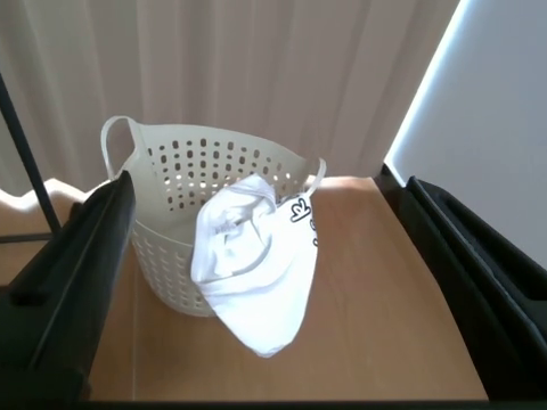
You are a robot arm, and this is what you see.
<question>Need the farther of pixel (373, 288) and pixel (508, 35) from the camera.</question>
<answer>pixel (373, 288)</answer>
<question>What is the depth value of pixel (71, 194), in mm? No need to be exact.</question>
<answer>1119 mm</answer>
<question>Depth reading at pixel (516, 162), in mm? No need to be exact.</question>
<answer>846 mm</answer>
